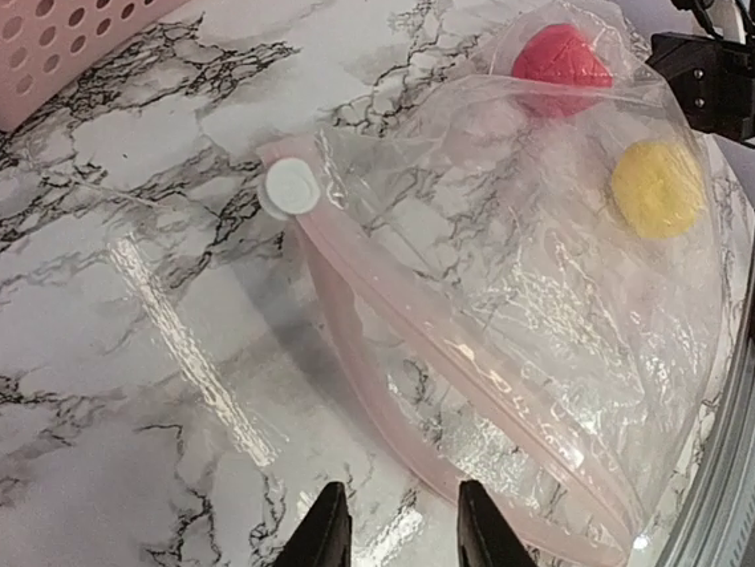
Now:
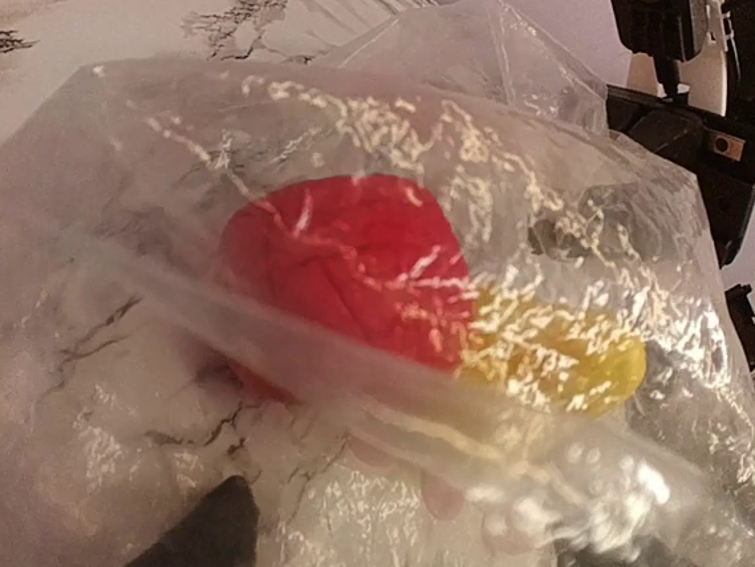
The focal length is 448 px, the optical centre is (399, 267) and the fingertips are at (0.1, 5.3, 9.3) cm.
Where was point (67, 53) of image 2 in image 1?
[324, 54]
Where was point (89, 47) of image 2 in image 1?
[336, 48]
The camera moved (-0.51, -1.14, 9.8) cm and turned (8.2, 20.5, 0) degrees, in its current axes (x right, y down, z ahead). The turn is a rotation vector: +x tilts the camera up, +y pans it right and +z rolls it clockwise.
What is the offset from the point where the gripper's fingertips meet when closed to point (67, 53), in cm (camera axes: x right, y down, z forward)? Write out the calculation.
In image 1: (324, 54)
Lens distortion: too large to triangulate
Depth ~ 11.4 cm
Right of the camera ~ -11.6 cm
Down from the camera ~ -7.5 cm
Offset = (right, down, depth) - fingertips = (-11.6, -7.5, 11.4) - (0.1, 5.3, 9.3) = (-11.7, -12.8, 2.1) cm
Would the fingertips close on that exact spot? no
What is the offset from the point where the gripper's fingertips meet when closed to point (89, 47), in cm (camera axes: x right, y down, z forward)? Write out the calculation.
In image 1: (336, 48)
Lens distortion: too large to triangulate
Depth ~ 12.2 cm
Right of the camera ~ -11.3 cm
Down from the camera ~ -8.0 cm
Offset = (right, down, depth) - fingertips = (-11.3, -8.0, 12.2) - (0.1, 5.3, 9.3) = (-11.4, -13.3, 2.9) cm
Would the fingertips close on that exact spot? no
